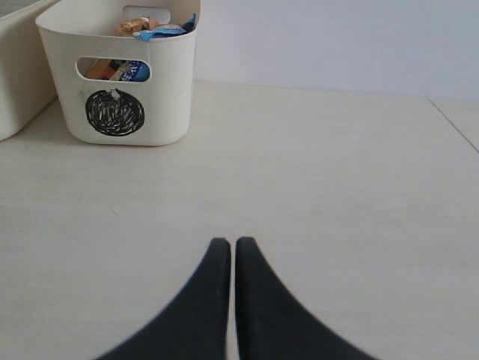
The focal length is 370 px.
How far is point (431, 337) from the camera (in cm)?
29.4
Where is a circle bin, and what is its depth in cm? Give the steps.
Location: (115, 113)
Opposite edges: (52, 73), (192, 73)
Size in pixels = 192 - 52 = 140 px
Real size: about 15.5 cm
Distance from the camera = focal length * real size / size in pixels = 370 * 15.5 / 140 = 41.0 cm
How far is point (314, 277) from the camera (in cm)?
33.1
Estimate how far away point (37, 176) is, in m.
0.413
